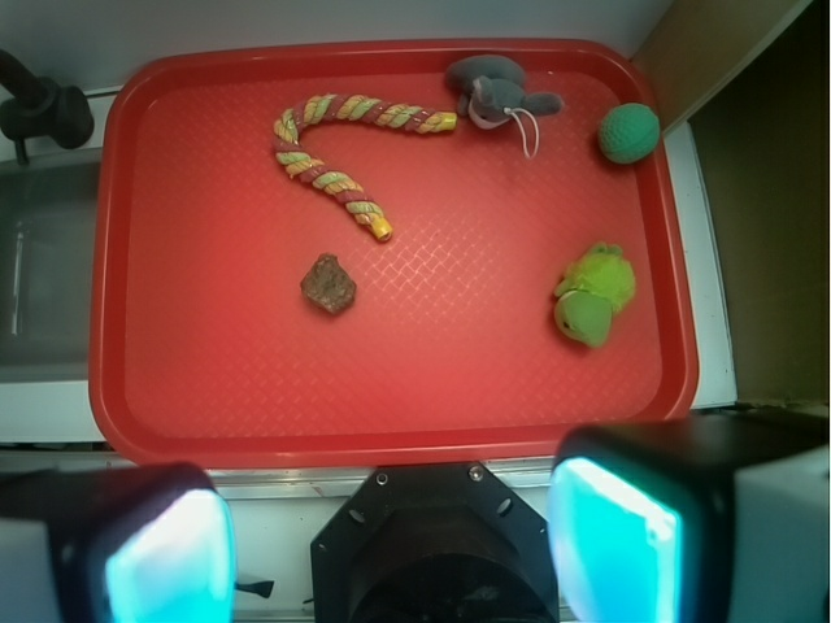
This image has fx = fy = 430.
- Need depth of the red tray from the camera. (in cm) Round it. Answer in a sentence.
- The distance between the lens and the red tray is 29 cm.
- Width of the red tray please. (in cm) Round it. Tell me briefly.
- The red tray is approximately 41 cm in width.
- Is the teal ball's width under 2.2 cm? (Y/N)
- N
- Report the point-to-point distance between the grey plush mouse @ (500, 92) and the green plush turtle @ (595, 292). (in cm) Round it. Answer in a sentence.
- In the real scene, the grey plush mouse and the green plush turtle are separated by 14 cm, point to point.
